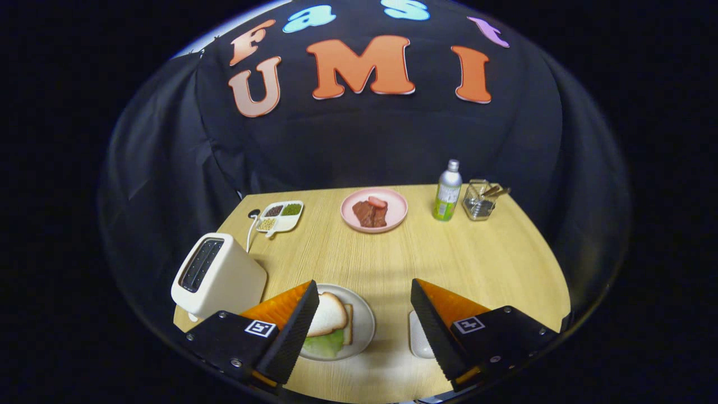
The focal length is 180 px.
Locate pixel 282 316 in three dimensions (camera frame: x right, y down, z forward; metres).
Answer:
(-0.049, 0.073, 0.084)

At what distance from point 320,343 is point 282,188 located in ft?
2.78

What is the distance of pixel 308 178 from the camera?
81.7 centimetres

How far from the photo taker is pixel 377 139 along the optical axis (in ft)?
2.10

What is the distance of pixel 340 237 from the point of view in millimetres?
487

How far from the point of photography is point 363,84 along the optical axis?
485mm

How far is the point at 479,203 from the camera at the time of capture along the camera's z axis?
0.44 metres

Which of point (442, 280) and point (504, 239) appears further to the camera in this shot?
point (504, 239)

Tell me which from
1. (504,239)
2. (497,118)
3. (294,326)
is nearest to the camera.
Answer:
(294,326)

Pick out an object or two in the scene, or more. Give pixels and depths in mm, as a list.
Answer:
- cream toaster (221, 278): 217 mm
- white plate (363, 325): 269 mm
- white divided dish (280, 217): 545 mm
- white tray (418, 339): 232 mm
- green bottle (447, 193): 435 mm
- pink plate (395, 210): 552 mm

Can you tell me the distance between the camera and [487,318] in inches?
2.41

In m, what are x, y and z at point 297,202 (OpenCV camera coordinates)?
(-0.234, -0.030, 0.615)

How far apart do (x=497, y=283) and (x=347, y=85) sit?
795 mm

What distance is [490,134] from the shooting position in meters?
0.53

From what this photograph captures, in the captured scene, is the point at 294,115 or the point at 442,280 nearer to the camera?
the point at 442,280

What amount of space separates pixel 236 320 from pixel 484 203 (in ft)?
1.84

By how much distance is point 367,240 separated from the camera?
1.548ft

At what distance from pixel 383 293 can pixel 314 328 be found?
159 mm
